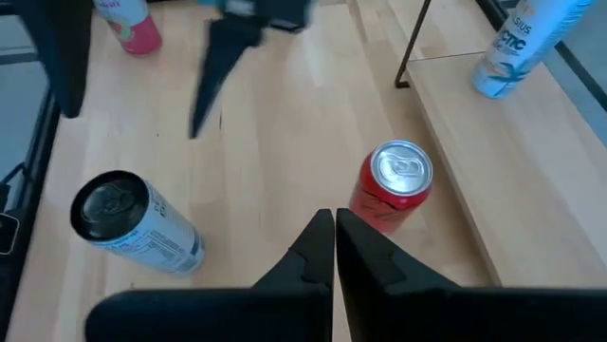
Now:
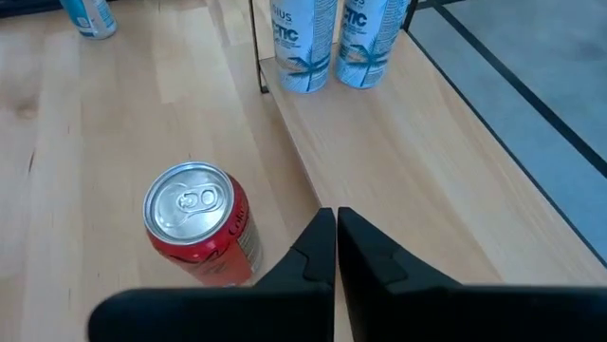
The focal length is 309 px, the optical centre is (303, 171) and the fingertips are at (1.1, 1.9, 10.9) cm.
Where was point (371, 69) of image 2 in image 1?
[510, 84]
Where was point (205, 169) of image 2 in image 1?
[409, 147]
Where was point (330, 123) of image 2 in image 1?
[465, 123]
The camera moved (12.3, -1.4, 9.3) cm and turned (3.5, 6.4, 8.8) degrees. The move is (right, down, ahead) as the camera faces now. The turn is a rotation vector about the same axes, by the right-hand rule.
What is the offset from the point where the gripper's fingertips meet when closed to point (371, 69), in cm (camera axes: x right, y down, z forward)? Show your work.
Match in image 1: (510, 84)
Lens distortion: small
With the camera's turn undone = (510, 84) rotated by (-3.5, -6.4, -8.8) degrees = (448, 83)
Shift in x = 448 − 371 = 77 px
Pixels from centre = 448 − 303 = 145 px
Depth = (focal length × move right − pixels from centre × move ahead) / shift = (309 × 12.3 − 145 × 9.3) / 77 = (3800.7 − 1348.5) / 77 = 2452.2 / 77 = 31.8 cm
Right of the camera = (x − centre x) × depth / focal length = (371 − 303) × 31.8 / 309 = 7.0 cm
Down from the camera = (y − centre y) × depth / focal length = (69 − 171) × 31.8 / 309 = -10.5 cm
Offset = (right, down, depth) − fingertips = (7.0, -10.5, 31.8) − (1.1, 1.9, 10.9) = (5.9, -12.4, 20.9) cm
Between the fingers? no
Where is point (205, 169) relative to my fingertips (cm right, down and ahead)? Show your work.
Match in image 1: (409, 147)
Lens distortion: small
With the camera's turn undone = (409, 147) rotated by (-3.5, -6.4, -8.8) degrees = (368, 154)
Shift in x = 368 − 205 = 163 px
Pixels from centre = 368 − 303 = 65 px
Depth = (focal length × move right − pixels from centre × move ahead) / shift = (309 × 12.3 − 65 × 9.3) / 163 = (3800.7 − 604.5) / 163 = 3196.2 / 163 = 19.6 cm
Right of the camera = (x − centre x) × depth / focal length = (205 − 303) × 19.6 / 309 = -6.2 cm
Down from the camera = (y − centre y) × depth / focal length = (169 − 171) × 19.6 / 309 = -0.1 cm
Offset = (right, down, depth) − fingertips = (-6.2, -0.1, 19.6) − (1.1, 1.9, 10.9) = (-7.3, -2.0, 8.7) cm
Between the fingers? no
